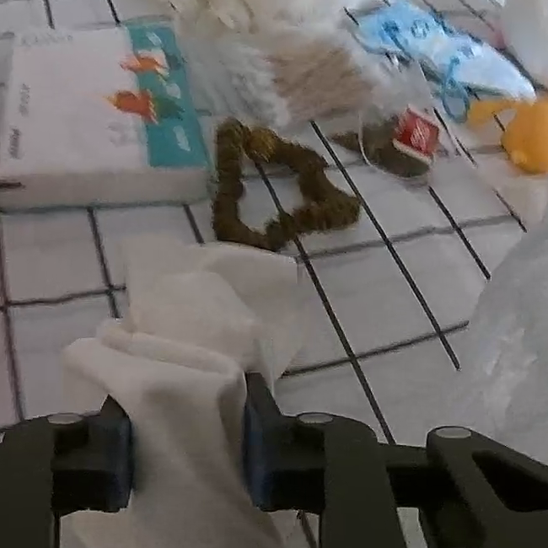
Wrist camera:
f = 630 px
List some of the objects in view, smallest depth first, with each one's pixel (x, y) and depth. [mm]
brown fuzzy ring: [325, 206], 239 mm
clear plastic bag: [404, 133], 266 mm
clear plastic bag: [283, 81], 296 mm

